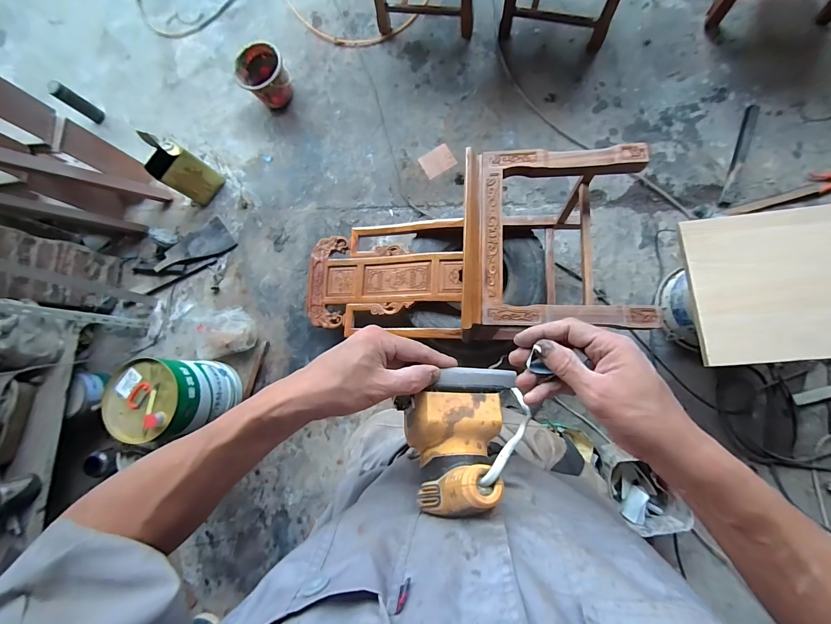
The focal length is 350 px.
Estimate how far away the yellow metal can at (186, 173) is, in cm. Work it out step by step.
Edges: (137, 132), (223, 185)
True size ≈ 41.9 cm
Apparent size = sqrt((223 - 137)^2 + (185 - 132)^2) = 101 px
Depth = focal length * true size / apparent size = 350 * 41.9 / 101 = 145.2 cm
